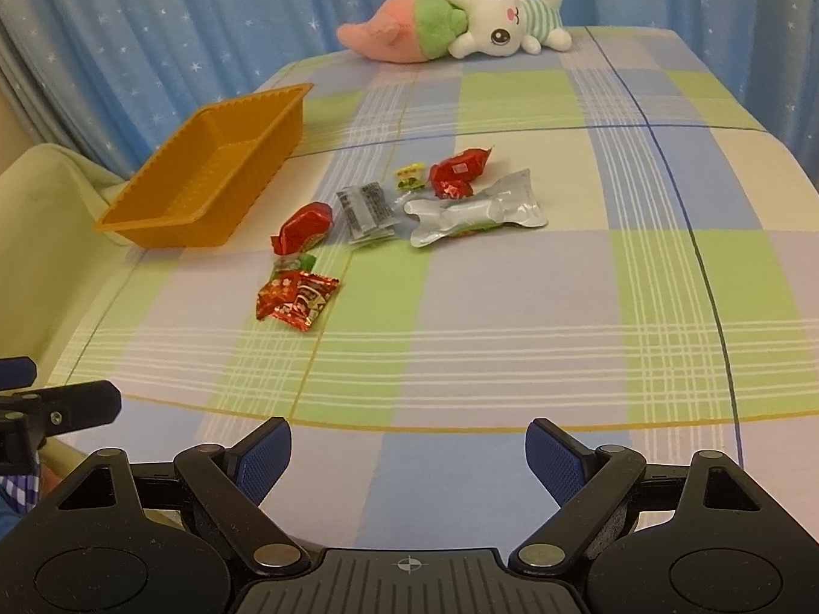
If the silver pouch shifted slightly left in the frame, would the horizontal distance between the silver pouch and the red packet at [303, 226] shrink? yes
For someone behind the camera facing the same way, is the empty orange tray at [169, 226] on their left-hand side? yes
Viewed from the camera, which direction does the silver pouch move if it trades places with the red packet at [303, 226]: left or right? left
